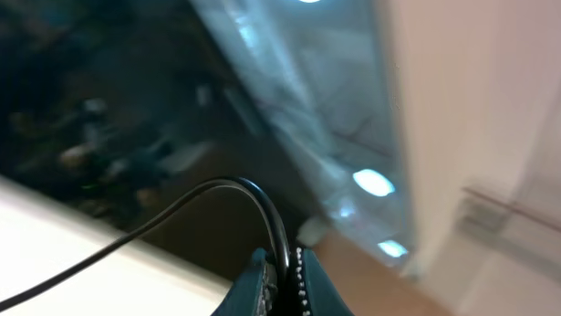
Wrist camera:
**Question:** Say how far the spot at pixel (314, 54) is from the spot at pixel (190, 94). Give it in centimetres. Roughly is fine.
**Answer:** 56 cm

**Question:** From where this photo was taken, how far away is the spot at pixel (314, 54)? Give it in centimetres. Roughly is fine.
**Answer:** 109 cm

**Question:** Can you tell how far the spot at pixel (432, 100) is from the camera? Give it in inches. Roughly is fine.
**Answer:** 50 in

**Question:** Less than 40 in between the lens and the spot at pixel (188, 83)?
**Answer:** yes

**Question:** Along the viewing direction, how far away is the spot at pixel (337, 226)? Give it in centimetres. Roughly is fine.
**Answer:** 115 cm

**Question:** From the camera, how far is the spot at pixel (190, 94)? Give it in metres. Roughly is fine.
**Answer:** 0.70 m

